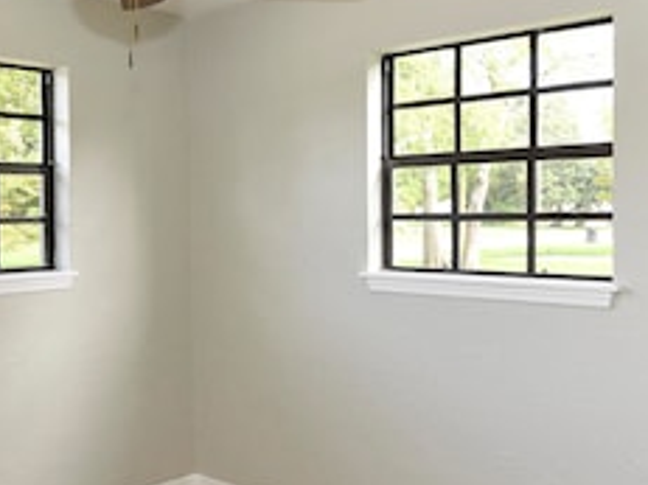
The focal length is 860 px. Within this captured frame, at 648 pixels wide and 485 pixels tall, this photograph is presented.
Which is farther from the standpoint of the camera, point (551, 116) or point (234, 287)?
point (234, 287)

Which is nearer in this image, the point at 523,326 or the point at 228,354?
the point at 523,326

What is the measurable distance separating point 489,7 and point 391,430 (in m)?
1.76

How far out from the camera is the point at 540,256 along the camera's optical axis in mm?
3566

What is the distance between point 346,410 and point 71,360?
4.12 ft

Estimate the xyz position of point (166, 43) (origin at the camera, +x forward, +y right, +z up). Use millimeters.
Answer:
(4264, -793, 1007)

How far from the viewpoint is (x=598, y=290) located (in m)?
3.35

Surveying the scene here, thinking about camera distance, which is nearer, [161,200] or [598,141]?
[598,141]

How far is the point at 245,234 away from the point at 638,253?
67.2 inches

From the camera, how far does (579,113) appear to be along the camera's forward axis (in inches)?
137

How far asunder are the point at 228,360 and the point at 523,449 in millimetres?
1457

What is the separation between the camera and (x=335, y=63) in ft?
12.9

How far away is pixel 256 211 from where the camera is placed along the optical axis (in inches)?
165

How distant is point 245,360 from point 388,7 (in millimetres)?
1773

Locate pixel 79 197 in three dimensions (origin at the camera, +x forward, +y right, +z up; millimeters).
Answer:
(3794, -1113, 207)

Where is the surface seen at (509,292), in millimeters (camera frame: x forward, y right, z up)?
(3536, 660, -192)

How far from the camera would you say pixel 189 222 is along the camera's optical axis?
4433mm

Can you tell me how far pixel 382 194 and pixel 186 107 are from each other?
1151 mm

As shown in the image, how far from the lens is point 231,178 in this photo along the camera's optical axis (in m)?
4.27

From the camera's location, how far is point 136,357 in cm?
412

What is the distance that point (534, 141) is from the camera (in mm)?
3550
